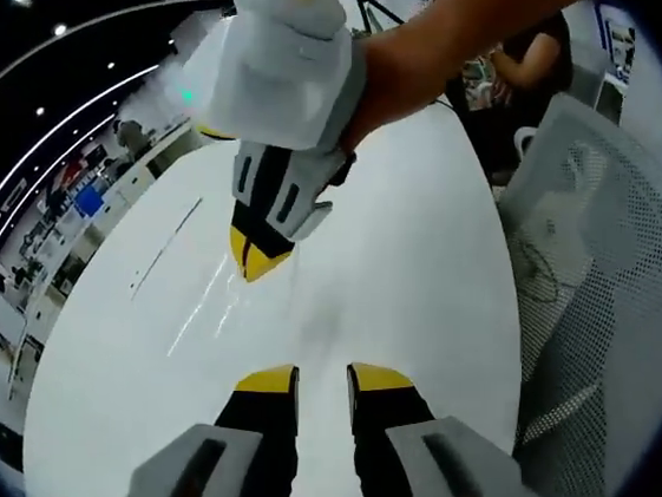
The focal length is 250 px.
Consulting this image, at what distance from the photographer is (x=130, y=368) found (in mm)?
251

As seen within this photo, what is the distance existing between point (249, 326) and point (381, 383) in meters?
0.20

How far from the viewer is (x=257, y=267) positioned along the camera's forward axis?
0.19 meters

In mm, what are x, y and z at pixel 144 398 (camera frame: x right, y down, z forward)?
(-241, 197, 212)

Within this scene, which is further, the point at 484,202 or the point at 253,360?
the point at 484,202

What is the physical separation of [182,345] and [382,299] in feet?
0.83

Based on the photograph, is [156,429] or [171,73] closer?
[156,429]

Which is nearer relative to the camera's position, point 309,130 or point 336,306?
point 309,130

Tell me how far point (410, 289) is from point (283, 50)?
0.723 ft

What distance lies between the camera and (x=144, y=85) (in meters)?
3.71

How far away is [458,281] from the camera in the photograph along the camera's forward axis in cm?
22.1

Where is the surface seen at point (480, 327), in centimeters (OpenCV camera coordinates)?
(13.2, 6.9, 18.3)

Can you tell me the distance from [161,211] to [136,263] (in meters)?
0.22

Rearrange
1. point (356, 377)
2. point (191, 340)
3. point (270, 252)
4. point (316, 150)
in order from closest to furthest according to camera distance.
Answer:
point (356, 377), point (316, 150), point (270, 252), point (191, 340)

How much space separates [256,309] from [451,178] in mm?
319

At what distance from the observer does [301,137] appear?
0.10m

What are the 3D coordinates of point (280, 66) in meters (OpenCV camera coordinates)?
(-0.017, -0.065, 0.071)

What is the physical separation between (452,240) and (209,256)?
0.35 metres

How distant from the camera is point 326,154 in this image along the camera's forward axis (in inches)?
5.08

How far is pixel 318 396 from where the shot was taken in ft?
0.61

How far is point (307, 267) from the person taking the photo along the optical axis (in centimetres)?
29.3

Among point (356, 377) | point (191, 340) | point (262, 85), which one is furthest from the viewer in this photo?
point (191, 340)

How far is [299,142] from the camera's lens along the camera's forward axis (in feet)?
0.33
